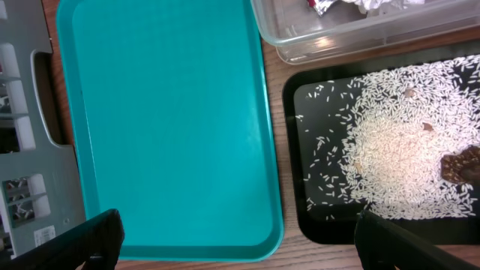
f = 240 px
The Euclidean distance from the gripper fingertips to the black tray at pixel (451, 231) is 0.290 metres.
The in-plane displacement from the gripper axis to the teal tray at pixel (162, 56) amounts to 0.108 metres to the left and 0.029 metres up.
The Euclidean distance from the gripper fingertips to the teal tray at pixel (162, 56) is 0.303 metres.
